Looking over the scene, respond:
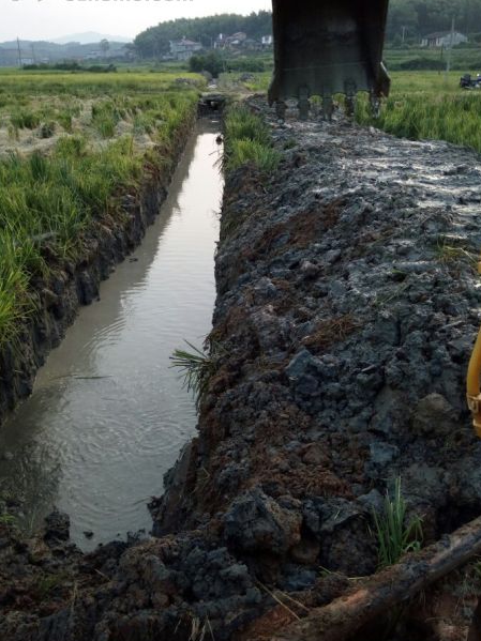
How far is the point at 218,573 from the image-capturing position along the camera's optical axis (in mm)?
2424

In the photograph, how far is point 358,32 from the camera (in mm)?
3494

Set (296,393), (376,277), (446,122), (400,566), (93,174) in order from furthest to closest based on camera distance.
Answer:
(446,122) → (93,174) → (376,277) → (296,393) → (400,566)

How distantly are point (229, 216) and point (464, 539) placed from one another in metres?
6.25

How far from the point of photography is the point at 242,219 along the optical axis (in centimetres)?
764

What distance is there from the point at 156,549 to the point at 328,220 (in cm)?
366

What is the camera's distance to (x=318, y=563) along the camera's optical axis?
2.51m

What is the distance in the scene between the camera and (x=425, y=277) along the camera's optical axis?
372 centimetres

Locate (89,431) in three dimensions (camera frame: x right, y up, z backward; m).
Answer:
(-1.09, -0.80, -5.12)

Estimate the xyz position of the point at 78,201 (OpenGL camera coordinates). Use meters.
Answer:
(-1.82, 1.34, -8.02)

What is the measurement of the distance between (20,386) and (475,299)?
3.49 m

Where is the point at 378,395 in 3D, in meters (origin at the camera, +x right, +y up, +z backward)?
(0.61, -0.33, -3.14)

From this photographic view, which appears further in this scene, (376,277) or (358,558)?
(376,277)

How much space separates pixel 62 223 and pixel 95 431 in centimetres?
271

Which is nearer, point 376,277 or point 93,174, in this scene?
point 376,277

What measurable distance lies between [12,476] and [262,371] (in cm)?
200

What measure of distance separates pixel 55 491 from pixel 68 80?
134ft

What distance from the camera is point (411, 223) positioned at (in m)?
4.75

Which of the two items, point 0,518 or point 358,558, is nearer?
point 358,558

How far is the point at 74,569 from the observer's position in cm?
323

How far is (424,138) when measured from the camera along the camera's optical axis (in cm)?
1232

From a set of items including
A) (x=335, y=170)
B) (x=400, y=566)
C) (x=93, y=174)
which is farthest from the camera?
(x=93, y=174)

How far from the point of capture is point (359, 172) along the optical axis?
7.36 m
